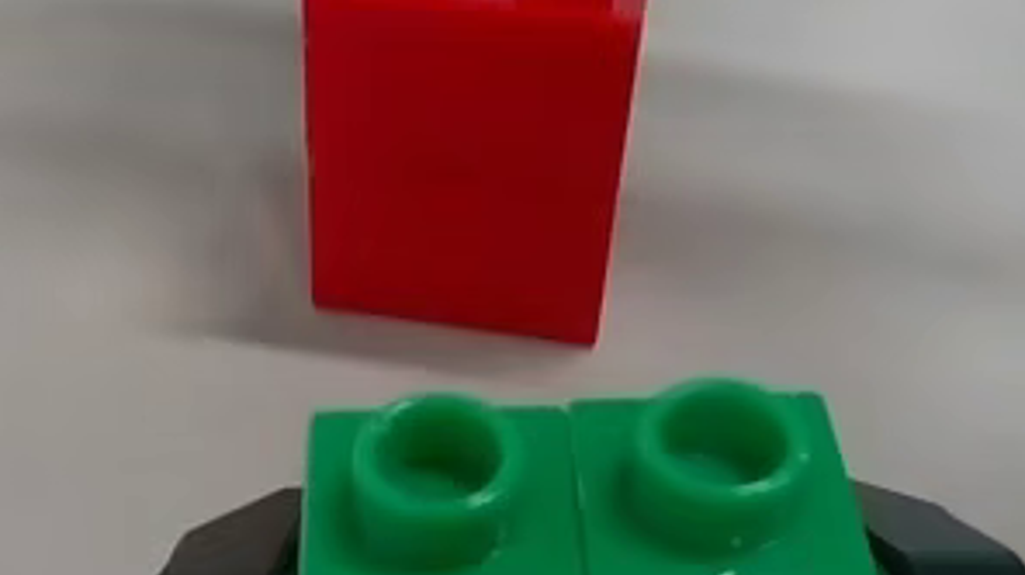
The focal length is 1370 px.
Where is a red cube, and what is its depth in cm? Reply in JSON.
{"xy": [476, 1], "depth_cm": 11.8}
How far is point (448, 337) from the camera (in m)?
0.14
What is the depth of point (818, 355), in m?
0.14
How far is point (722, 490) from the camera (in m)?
0.07
